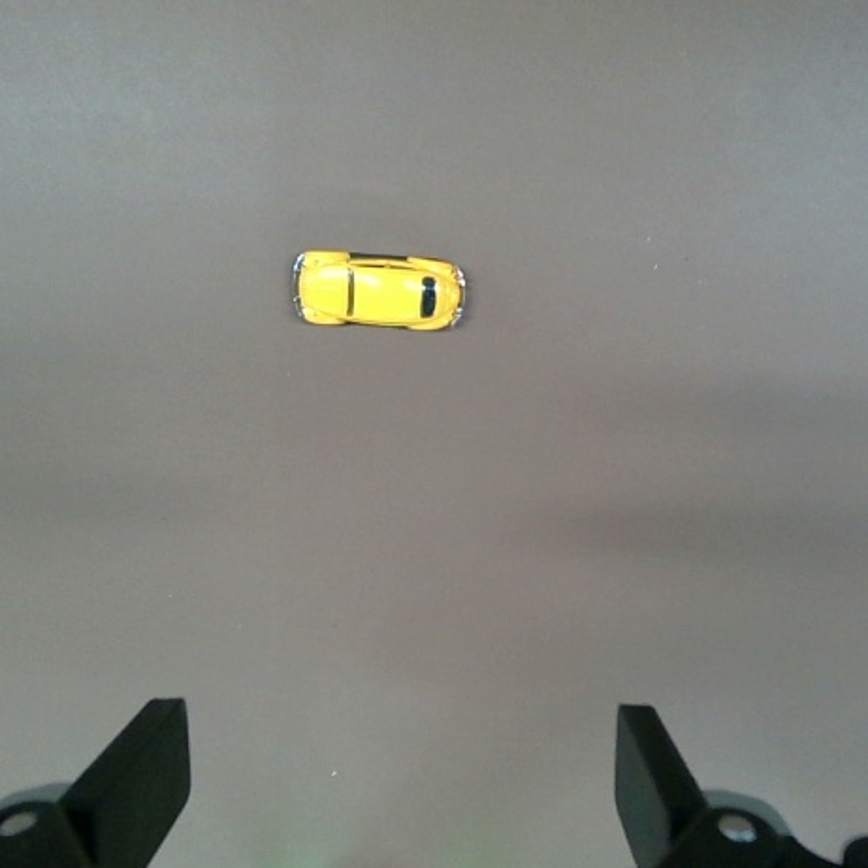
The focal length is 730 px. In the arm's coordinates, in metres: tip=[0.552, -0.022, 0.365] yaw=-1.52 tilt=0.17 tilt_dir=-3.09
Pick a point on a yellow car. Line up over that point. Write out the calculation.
Yellow car: at (341, 287)
Where the gripper would land: (435, 395)
Error right in the image ~ -0.057 m
Error up in the image ~ 0.077 m
Image right, in the arm's axes = (cos(yaw), sin(yaw)) = (cos(-1.52), sin(-1.52)) = (0.051, -0.999)
Image up, in the arm's axes = (-sin(yaw), cos(yaw)) = (0.999, 0.051)
Move = error right * image right + error up * image up = -0.057 * (0.051, -0.999) + 0.077 * (0.999, 0.051) = (0.074, 0.061) m
New position = tip + move = (0.552, -0.022) + (0.074, 0.061) = (0.626, 0.039) m
Distance to move = sqrt(0.074**2 + 0.061**2) = 0.096 m
Lined up to begin with (within 0.02 m)? 0.096 >= 0.02, so no
